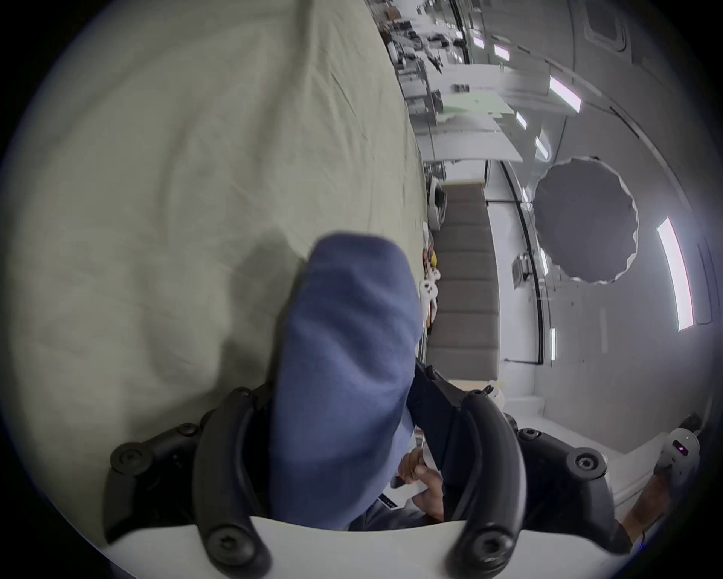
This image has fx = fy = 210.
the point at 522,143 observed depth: 4588 millimetres
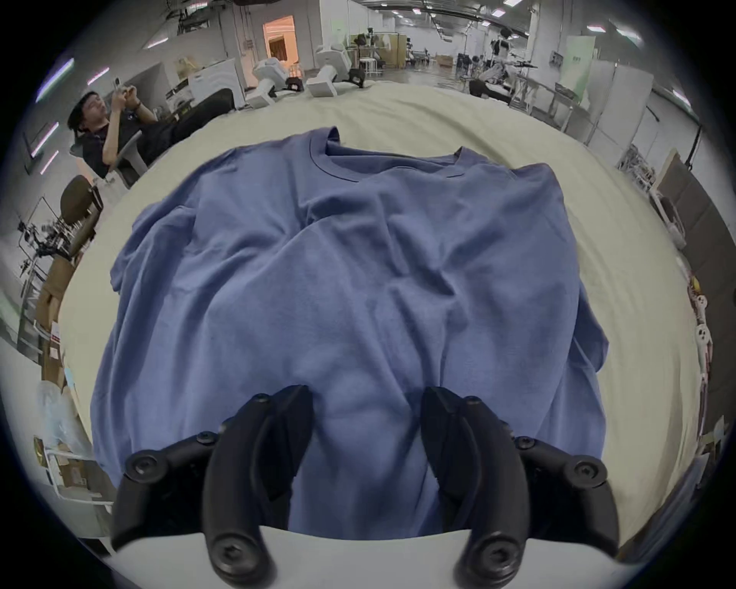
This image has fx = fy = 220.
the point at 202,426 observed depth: 119 millimetres
